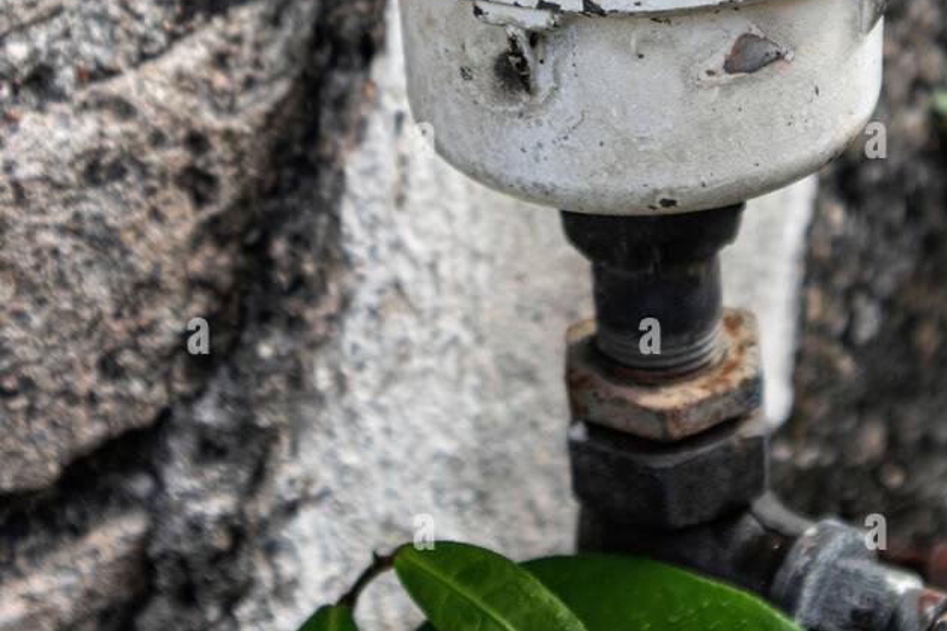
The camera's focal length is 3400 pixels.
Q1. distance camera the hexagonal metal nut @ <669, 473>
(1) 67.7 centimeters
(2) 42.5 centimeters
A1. (1) 67.7 centimeters

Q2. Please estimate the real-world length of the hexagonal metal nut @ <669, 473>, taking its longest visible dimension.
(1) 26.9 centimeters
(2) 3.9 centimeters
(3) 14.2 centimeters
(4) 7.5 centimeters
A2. (2) 3.9 centimeters

